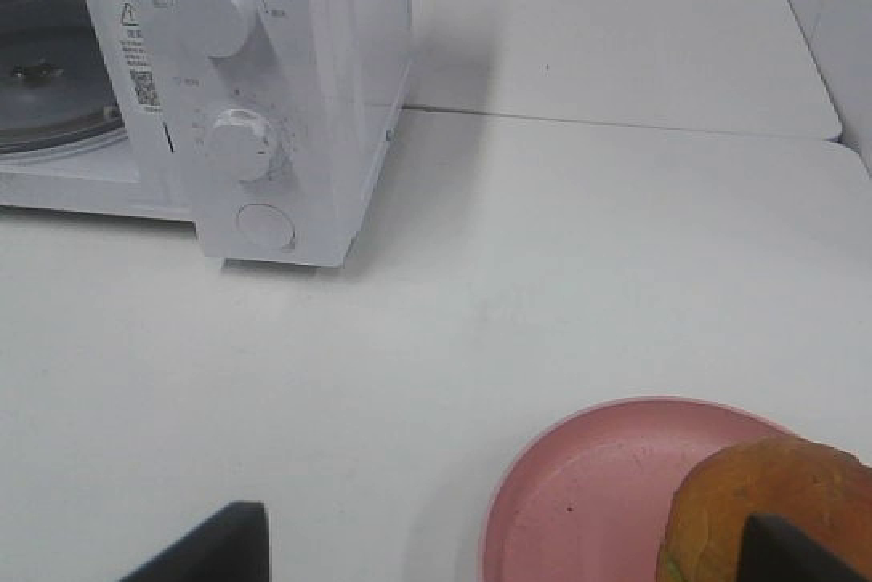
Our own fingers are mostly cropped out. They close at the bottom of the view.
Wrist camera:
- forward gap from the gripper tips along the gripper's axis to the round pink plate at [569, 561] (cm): 22.2
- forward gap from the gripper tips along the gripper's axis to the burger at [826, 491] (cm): 14.9
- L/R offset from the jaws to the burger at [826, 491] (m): right: 0.116
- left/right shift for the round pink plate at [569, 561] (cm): right: 3.2
